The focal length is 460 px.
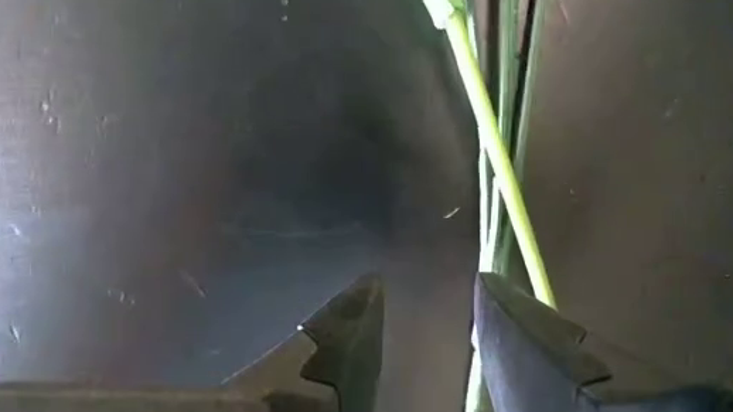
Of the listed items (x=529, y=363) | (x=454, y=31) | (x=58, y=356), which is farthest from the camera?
(x=58, y=356)

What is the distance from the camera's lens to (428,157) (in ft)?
0.397

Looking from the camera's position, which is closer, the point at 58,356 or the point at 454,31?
the point at 454,31

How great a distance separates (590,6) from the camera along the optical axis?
0.111 meters

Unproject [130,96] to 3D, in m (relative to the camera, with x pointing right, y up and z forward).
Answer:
(-0.060, 0.028, 0.121)

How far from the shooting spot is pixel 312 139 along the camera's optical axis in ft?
0.398

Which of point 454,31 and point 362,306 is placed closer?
point 362,306

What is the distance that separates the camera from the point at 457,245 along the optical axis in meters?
0.125

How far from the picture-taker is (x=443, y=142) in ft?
0.393

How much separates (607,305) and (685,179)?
41 millimetres

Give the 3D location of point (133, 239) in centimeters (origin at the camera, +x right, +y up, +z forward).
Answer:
(-6.4, -0.9, 13.0)

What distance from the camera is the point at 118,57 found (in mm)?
119

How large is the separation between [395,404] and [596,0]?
12.4 cm

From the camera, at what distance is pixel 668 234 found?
0.401 ft

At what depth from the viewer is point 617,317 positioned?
0.128 meters

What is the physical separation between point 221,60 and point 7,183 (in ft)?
0.223

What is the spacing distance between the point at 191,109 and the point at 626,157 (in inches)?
4.52

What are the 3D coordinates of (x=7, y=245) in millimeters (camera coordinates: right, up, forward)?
(-100, -11, 132)

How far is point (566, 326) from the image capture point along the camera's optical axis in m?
0.074

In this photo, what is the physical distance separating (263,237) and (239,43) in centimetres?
5.0

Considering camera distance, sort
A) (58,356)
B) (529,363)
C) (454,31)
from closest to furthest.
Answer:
(529,363) < (454,31) < (58,356)

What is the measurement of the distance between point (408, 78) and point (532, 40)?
3.3cm

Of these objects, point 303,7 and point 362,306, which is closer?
point 362,306
